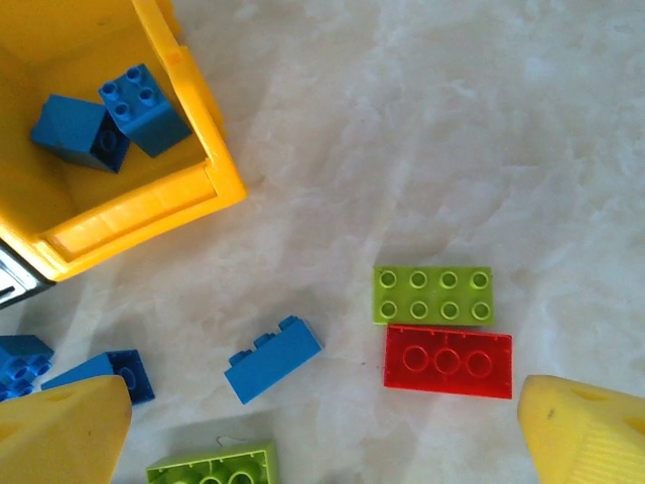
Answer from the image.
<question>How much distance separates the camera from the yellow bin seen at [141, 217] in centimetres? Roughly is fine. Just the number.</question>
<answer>21</answer>
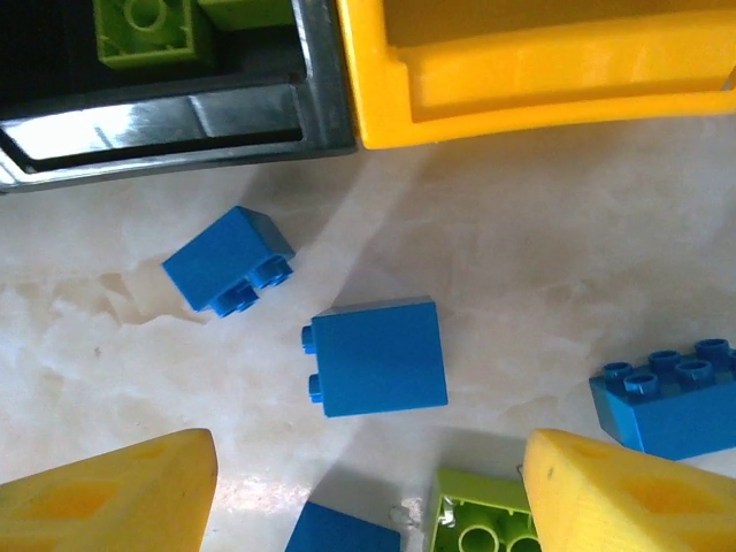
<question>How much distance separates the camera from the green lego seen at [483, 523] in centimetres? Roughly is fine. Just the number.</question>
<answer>15</answer>
